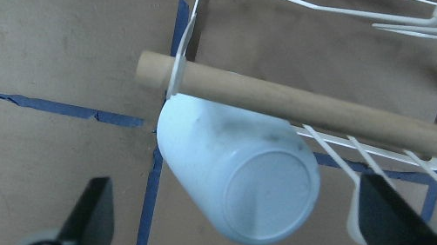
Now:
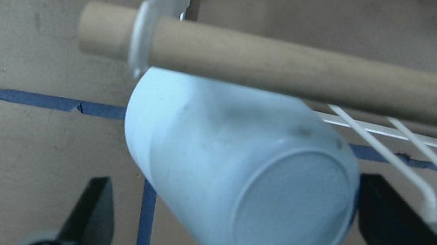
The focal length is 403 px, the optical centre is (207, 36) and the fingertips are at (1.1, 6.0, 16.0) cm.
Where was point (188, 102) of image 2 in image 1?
[199, 116]
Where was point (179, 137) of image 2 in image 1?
[193, 140]
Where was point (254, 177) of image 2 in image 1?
[239, 167]
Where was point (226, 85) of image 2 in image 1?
[225, 106]
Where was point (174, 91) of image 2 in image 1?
[191, 109]
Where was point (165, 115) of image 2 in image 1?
[184, 125]
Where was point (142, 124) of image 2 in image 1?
[168, 131]
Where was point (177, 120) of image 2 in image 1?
[191, 128]
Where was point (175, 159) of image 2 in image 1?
[189, 155]
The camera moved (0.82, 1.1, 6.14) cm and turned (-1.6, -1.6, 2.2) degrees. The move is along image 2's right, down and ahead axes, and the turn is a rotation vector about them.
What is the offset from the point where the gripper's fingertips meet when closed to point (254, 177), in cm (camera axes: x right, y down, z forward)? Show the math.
Same point in image 1: (239, 167)
Lens distortion: small
Without the rotation = (239, 167) rotated by (1.6, 1.6, -2.2) degrees = (255, 153)
Parallax in y = 153 − 177 = -24 px
Pixels from centre = 153 − 36 = 117 px
Depth = (focal length × move down − pixels from centre × move ahead) ÷ parallax = (403 × 1.1 − 117 × 6.14) ÷ (-24) = (443.3 − 718.38) ÷ (-24) = -275.08 ÷ (-24) = 11.5 cm
Right of the camera = (x − centre x) × depth ÷ focal length = (254 − 207) × 11.5 ÷ 403 = 1.3 cm
Down from the camera = (y − centre y) × depth ÷ focal length = (177 − 36) × 11.5 ÷ 403 = 4.0 cm
From the fingertips = (right, down, depth) − fingertips = (1.3, 4.0, 11.5) − (1.1, 6.0, 16.0) = (0.2, -2.0, -4.5) cm
Between the fingers? no
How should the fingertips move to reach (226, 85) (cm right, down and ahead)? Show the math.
Same point in image 1: (225, 106)
Lens distortion: small, but the shift is too small to rely on once the turn is undone
Estimated depth ≈ 15.1 cm
Right of the camera = (x − centre x) × depth ÷ focal length = (226 − 207) × 15.1 ÷ 403 = 0.7 cm
Down from the camera = (y − centre y) × depth ÷ focal length = (85 − 36) × 15.1 ÷ 403 = 1.8 cm
From the fingertips = (right, down, depth) − fingertips = (0.7, 1.8, 15.1) − (1.1, 6.0, 16.0) = (-0.4, -4.2, -0.9) cm
Between the fingers? no
